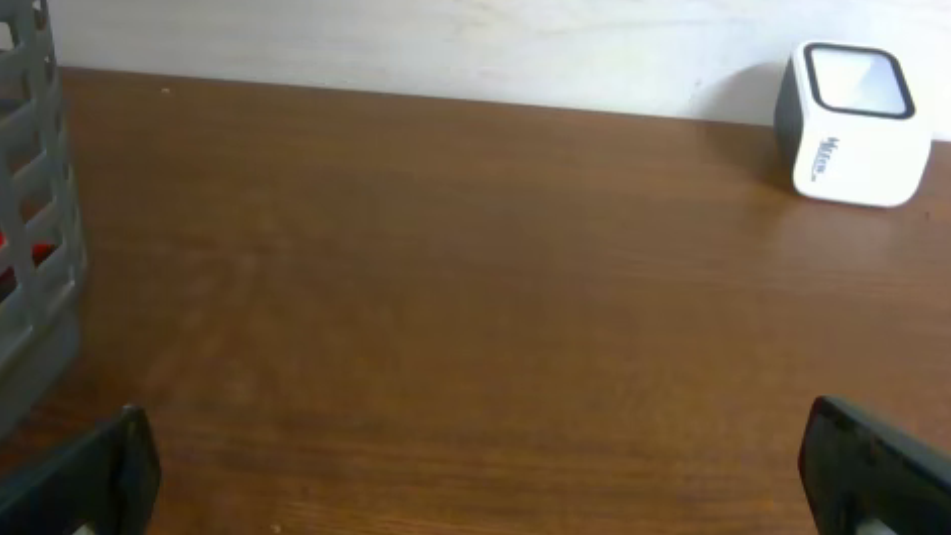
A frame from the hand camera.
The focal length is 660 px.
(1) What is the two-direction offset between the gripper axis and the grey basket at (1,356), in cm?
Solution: 18.6 centimetres left, 9.0 centimetres down
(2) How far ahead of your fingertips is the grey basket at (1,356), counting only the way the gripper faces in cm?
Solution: ~12.7 centimetres
